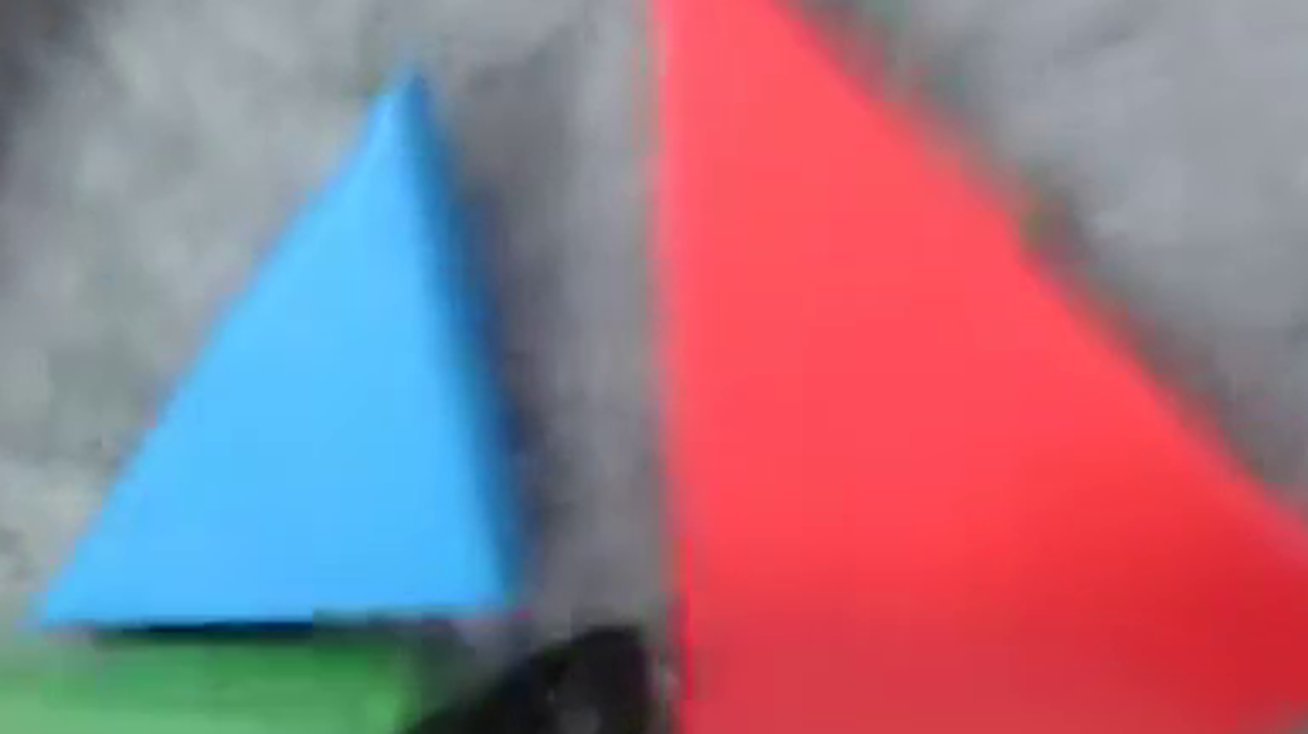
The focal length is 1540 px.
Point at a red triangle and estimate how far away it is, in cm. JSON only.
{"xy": [932, 535], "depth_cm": 10.1}
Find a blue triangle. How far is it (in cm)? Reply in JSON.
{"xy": [304, 480], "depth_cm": 9.8}
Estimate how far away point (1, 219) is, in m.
0.10
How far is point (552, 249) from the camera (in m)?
0.10
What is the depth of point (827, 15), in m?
0.10
